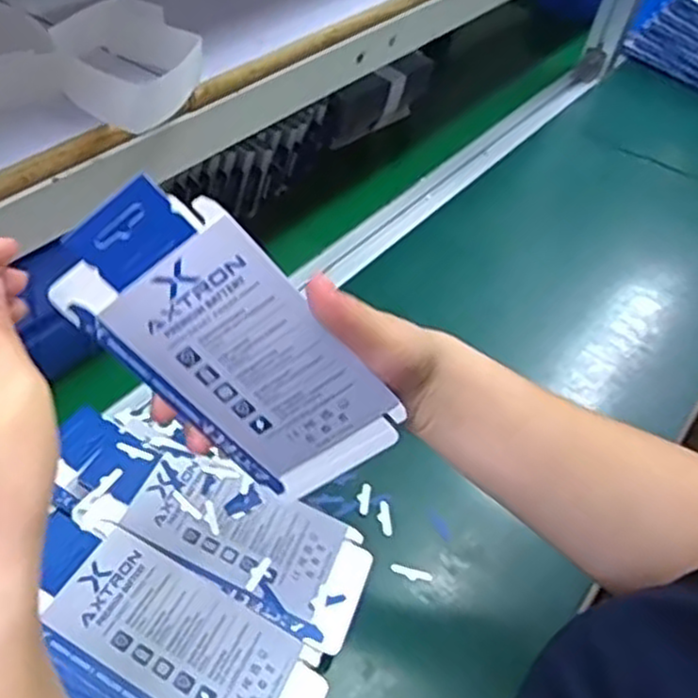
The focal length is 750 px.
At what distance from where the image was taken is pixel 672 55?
1.119 meters

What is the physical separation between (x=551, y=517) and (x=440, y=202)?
0.472 metres

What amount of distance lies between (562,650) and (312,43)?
41.3 cm

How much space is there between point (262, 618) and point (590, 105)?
0.857 m

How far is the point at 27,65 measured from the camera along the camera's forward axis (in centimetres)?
39.8

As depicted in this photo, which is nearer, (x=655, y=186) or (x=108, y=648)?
(x=108, y=648)

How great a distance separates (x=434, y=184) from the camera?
85.7 cm

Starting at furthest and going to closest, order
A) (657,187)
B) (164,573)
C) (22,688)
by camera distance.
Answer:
(657,187) > (164,573) > (22,688)

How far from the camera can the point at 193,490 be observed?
1.626 ft

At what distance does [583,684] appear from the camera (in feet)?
0.995

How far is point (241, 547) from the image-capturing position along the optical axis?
0.476 metres

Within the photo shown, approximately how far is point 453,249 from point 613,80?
1.685 feet

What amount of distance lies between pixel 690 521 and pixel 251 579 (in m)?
0.242

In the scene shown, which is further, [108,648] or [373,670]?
[373,670]

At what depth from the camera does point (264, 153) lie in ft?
2.334

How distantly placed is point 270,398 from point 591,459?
0.560 feet

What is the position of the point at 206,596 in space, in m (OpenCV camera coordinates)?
(-0.087, 0.148, 0.440)

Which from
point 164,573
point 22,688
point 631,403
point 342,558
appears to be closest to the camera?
point 22,688

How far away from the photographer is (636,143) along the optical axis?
38.16 inches

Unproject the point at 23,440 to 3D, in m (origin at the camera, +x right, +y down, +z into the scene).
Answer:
(-0.118, 0.033, 0.253)

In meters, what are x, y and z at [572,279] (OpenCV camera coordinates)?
(0.212, -0.070, 0.784)

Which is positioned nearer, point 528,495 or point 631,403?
point 528,495

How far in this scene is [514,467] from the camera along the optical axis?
0.417 meters
